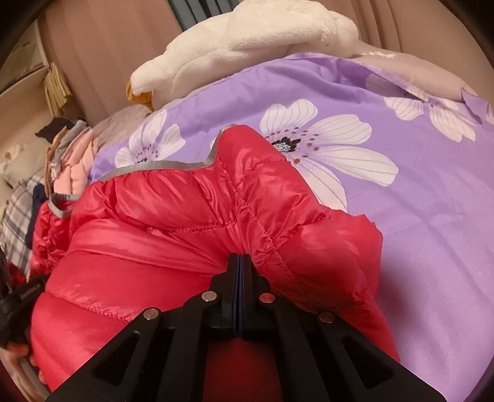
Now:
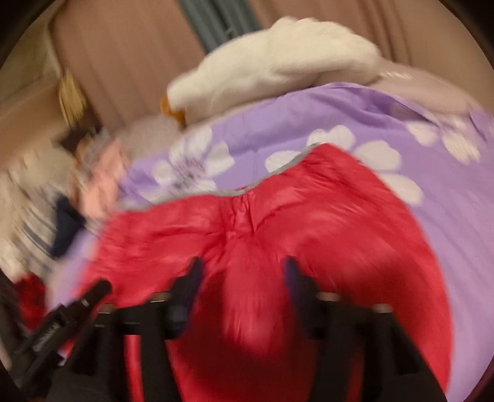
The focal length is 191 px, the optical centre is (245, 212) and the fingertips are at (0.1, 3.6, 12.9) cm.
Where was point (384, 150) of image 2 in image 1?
[352, 123]
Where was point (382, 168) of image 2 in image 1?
[347, 144]
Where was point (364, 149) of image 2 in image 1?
[327, 123]
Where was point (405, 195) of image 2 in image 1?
[375, 173]
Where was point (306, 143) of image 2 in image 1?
[261, 119]
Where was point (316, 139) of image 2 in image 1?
[272, 115]
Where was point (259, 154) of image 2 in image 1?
[209, 134]
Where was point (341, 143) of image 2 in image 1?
[301, 118]
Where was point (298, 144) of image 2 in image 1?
[253, 121]
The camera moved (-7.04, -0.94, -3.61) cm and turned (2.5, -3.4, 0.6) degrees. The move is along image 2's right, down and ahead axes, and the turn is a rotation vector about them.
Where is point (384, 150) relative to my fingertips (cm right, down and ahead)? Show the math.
In image 1: (352, 123)
Lens distortion: large, but it has little effect on this depth
Corrected for the turn = (352, 123) rotated by (-2.5, 3.4, -0.6) degrees = (364, 129)
Parallax in y = 129 - 150 = -21 px
Pixels from centre = 129 - 212 = -83 px
Depth = (focal length · move down - pixels from centre · move ahead) / parallax = (191 · (-0.94) - (-83) · (-3.61)) / (-21) = (-179.54 - 299.63) / (-21) = -479.17 / (-21) = 22.8 cm
Right of the camera ≈ 21.5 cm
Down from the camera ≈ -9.7 cm
From the fingertips = (right, down, depth) - fingertips = (21.5, -9.7, 22.8) - (0.1, 3.6, 12.9) = (21.4, -13.3, 9.9) cm
Between the fingers? no
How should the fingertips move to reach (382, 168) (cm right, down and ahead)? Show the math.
In image 1: (347, 144)
Lens distortion: too large to triangulate
Depth ≈ 20.1 cm
Right of the camera ≈ 18.1 cm
Down from the camera ≈ -5.8 cm
From the fingertips = (right, down, depth) - fingertips = (18.1, -5.8, 20.1) - (0.1, 3.6, 12.9) = (18.0, -9.4, 7.2) cm
Between the fingers? no
